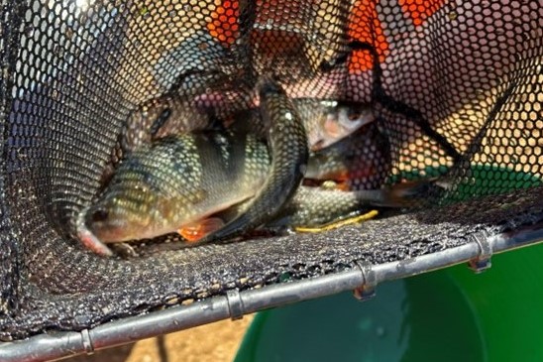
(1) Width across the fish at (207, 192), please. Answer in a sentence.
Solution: It's about 7.8cm across.
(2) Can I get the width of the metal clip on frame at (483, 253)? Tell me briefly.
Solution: Approximately 1.3cm.
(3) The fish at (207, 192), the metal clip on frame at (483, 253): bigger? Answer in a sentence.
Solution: The fish comes out bigger.
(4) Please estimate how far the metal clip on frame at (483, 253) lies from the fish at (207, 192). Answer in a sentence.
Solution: It's about 27.6cm.
